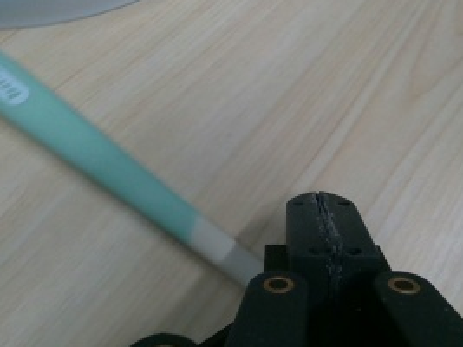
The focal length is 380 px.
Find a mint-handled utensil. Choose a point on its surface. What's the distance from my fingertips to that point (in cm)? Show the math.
Where the fingertips would meet: pixel (316, 226), depth ≈ 11.4 cm
Mint-handled utensil: pixel (80, 144), depth ≈ 11.0 cm
Forward = object depth − fingertip depth = 11.0 − 11.4 = -0.4 cm
Right of the fingertips ≈ -6.9 cm
Down from the fingertips ≈ -2.4 cm
Straight-line distance = √(forward² + right² + down²) = √((-0.4)² + (-6.9)² + (-2.4)²) = 7.3 cm
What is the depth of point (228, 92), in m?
0.13
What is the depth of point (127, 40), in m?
0.13
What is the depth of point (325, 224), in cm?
8.7
